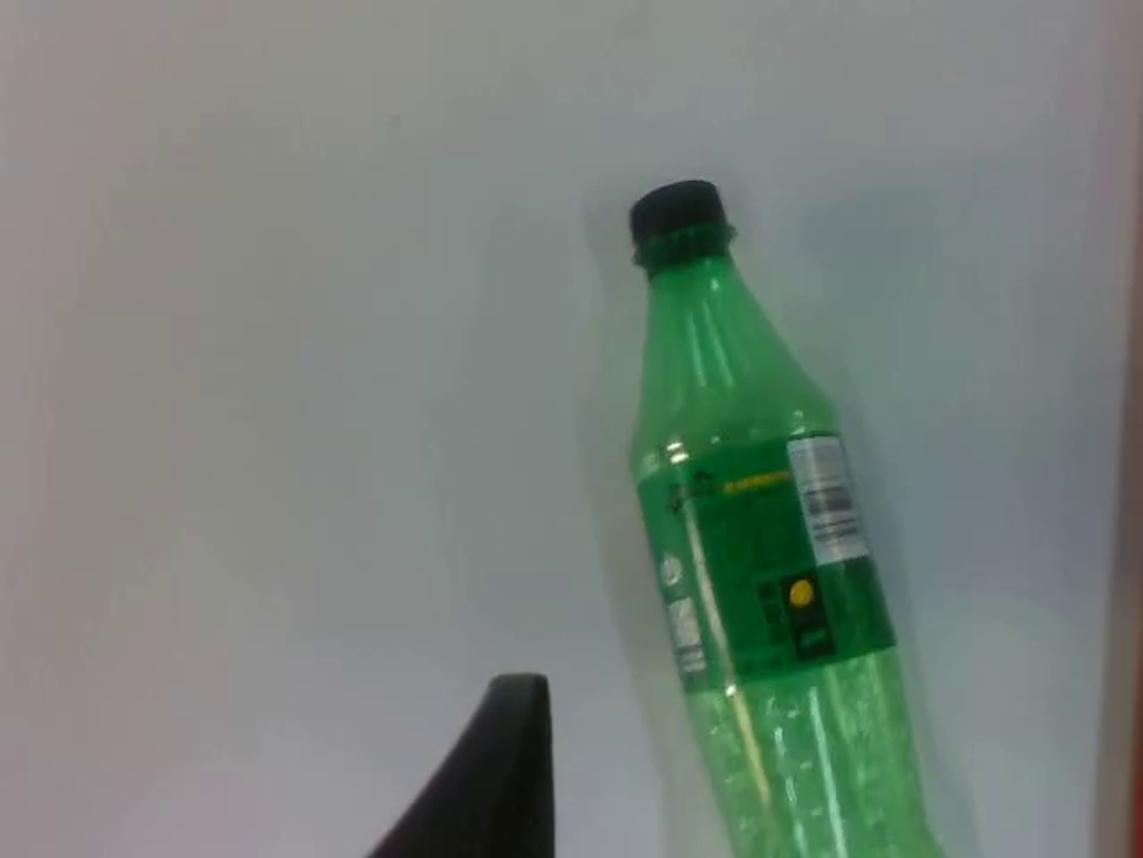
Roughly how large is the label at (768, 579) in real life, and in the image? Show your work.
Actual span ≈ 5.8 cm
Endpoints: (739, 449), (790, 672)
Apparent span = √((790 − 739)² + (672 − 449)²) = 229 px
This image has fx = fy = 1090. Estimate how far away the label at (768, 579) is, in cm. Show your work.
Distance from the camera = focal length × actual span ÷ apparent span = 1090 × 5.8 ÷ 229 = 27.6 cm
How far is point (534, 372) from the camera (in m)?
0.35
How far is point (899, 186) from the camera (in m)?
0.36
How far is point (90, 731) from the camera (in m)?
0.33
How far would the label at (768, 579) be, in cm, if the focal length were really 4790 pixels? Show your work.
Distance from the camera = focal length × actual span ÷ apparent span = 4790 × 5.8 ÷ 229 = 121.3 cm
